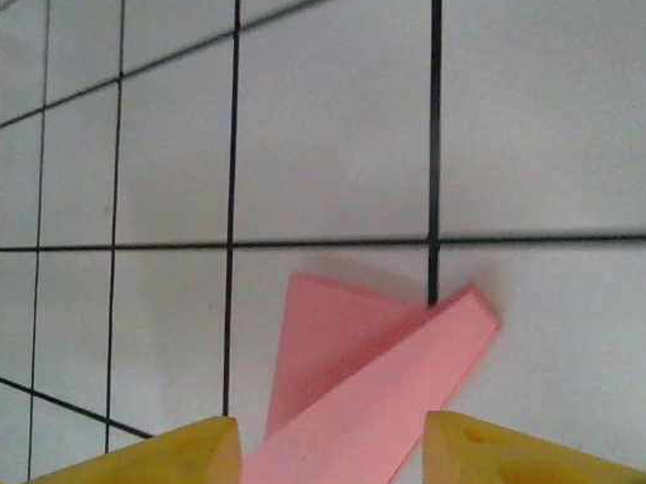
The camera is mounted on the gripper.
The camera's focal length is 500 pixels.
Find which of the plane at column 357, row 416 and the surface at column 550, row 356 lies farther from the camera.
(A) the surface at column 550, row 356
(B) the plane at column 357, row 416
B
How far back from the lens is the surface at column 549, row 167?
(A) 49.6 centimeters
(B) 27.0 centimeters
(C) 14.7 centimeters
C
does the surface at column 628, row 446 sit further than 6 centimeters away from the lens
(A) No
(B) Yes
B
